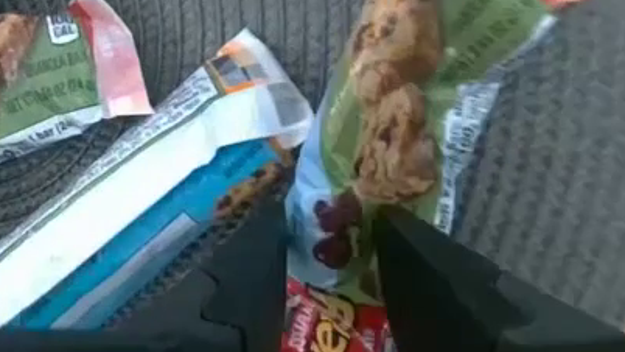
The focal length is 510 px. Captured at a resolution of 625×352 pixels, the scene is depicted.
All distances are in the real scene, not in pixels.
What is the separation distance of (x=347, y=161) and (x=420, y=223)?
19mm

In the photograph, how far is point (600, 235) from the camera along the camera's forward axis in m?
0.123

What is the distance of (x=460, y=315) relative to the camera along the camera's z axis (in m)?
0.070

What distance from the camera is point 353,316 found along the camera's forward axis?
10.7 centimetres

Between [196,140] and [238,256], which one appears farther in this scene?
[196,140]

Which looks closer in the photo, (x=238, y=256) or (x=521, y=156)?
(x=238, y=256)

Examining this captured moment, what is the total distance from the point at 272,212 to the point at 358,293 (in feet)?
0.085

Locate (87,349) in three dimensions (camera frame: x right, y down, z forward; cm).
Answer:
(-1.5, 1.1, 3.3)

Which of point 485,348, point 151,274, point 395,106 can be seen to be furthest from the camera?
point 151,274

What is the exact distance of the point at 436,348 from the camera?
0.078 metres

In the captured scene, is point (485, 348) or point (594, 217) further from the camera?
point (594, 217)

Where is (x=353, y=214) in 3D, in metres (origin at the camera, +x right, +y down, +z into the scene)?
(0.008, 0.008, 0.104)

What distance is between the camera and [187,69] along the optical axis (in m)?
0.131

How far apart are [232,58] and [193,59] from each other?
1.8cm

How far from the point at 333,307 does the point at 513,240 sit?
0.163ft

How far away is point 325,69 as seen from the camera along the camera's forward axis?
0.127 m

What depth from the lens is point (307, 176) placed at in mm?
106

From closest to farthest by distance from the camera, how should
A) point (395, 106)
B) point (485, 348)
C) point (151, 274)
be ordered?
point (485, 348) < point (395, 106) < point (151, 274)

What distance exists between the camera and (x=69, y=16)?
0.399 feet

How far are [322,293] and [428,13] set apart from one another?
0.203 ft

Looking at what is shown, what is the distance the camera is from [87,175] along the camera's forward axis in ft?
0.386

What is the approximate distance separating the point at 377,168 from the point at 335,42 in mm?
41

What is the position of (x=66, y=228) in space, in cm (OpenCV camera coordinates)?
(-5.8, 1.2, 11.4)
